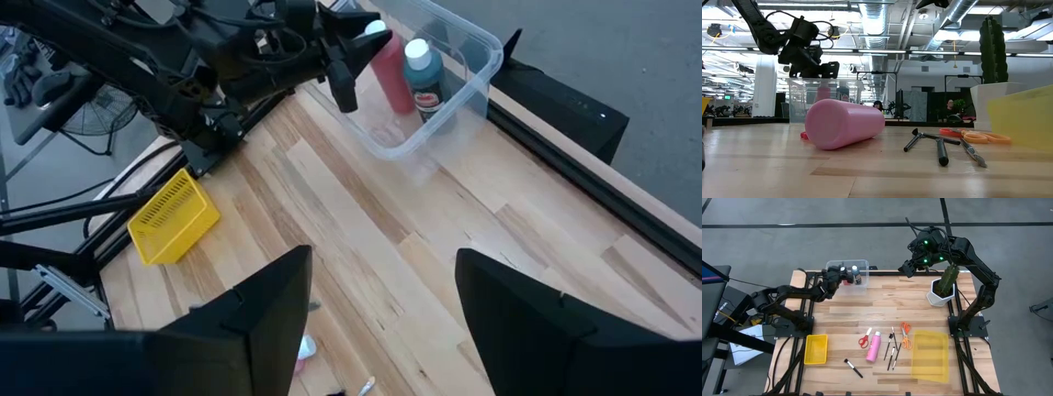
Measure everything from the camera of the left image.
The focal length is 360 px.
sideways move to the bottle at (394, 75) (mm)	right by 46
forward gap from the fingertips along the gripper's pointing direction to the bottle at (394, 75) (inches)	16
